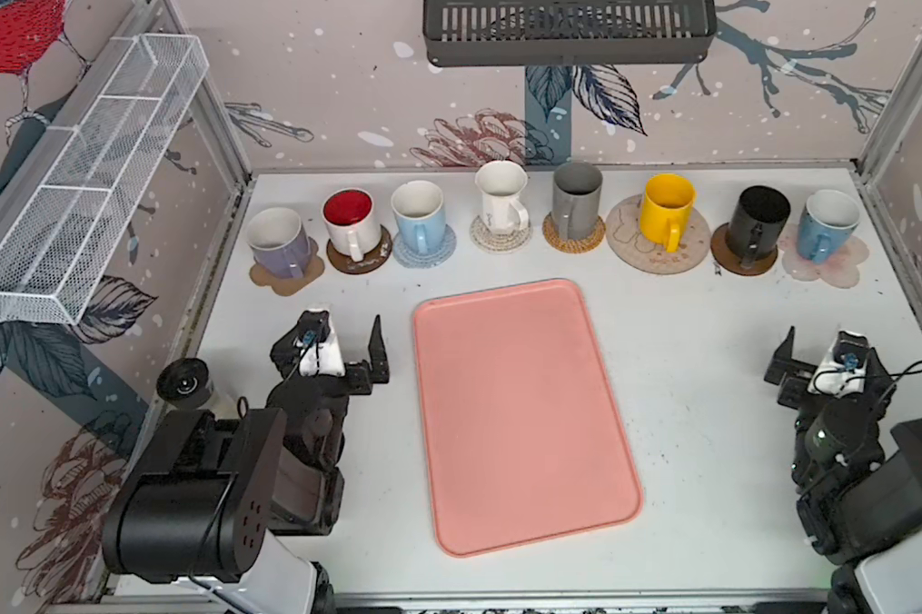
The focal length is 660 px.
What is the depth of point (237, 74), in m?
1.117
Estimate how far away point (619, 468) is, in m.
0.879
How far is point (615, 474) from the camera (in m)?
0.878
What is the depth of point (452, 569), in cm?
80.8
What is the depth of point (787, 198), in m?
1.048
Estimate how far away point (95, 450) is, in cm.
86.7
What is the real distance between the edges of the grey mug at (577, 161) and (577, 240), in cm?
13.0
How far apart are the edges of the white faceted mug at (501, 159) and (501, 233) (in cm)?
12.2
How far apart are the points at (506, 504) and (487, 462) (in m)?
0.063
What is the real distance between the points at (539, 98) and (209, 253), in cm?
64.9
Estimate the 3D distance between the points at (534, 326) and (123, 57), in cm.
68.3
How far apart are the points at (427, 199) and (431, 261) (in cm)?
10.5
